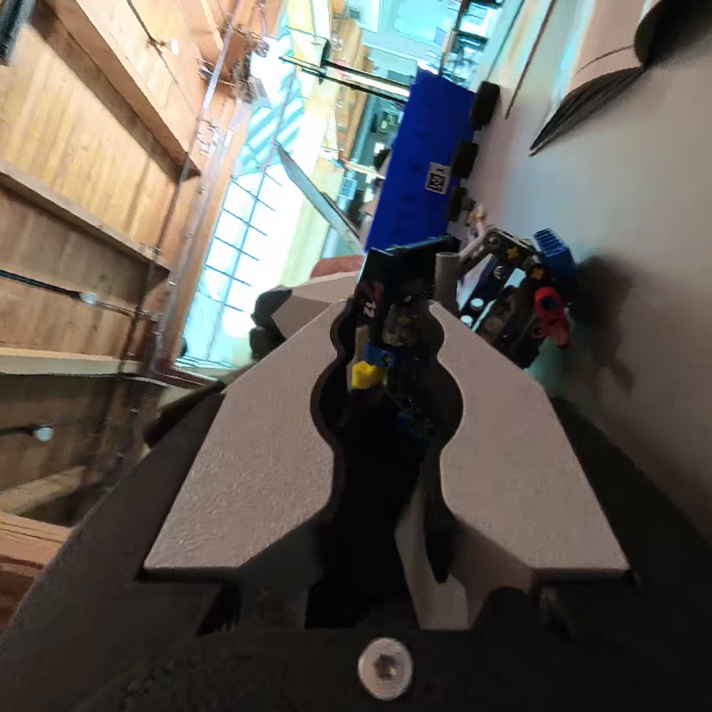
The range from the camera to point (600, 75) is 7 inches.
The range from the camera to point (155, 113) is 172 inches.
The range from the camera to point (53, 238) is 156 inches.
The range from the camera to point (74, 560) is 3 inches.
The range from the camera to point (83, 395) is 195 inches.
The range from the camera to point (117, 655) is 2 inches.
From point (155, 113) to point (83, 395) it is 112 inches.
